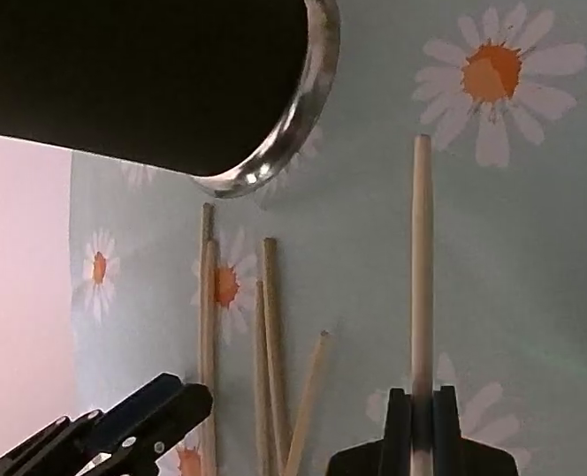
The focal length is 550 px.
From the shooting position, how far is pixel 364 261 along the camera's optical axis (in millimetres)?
200

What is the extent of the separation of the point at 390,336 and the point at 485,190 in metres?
0.062

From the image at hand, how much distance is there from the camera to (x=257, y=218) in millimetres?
247

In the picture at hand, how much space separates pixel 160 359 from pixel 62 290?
130.3 cm

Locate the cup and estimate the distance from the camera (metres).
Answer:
(105,41), 0.168 metres

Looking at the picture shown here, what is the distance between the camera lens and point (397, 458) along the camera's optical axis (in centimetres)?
9.1

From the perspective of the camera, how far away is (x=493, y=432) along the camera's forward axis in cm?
15.6

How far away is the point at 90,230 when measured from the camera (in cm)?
38.4

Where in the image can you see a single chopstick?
(421,261)

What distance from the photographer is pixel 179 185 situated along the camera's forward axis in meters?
0.299

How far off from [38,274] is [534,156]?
4.918 ft

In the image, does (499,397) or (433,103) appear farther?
(433,103)

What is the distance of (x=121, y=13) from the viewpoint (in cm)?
16.7

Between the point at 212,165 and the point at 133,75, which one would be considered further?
the point at 212,165

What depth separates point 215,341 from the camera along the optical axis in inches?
10.31

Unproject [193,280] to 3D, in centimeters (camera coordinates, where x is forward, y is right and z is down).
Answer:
(27.9, -5.2, 2.1)

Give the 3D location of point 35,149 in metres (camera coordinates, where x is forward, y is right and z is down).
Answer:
(1.487, -0.784, -0.266)

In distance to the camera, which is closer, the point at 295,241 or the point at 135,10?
the point at 135,10

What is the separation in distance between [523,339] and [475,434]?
0.036 metres
